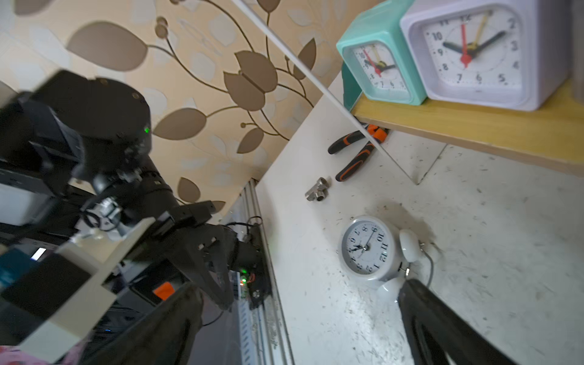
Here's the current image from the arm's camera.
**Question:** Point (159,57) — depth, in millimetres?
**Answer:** 515 mm

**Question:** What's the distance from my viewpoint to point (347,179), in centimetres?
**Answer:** 38.8 cm

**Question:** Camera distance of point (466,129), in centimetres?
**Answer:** 11.8 cm

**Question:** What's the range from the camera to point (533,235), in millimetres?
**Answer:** 188 mm

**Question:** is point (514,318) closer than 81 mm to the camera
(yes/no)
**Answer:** no

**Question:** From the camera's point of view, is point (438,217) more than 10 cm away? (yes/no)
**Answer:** yes

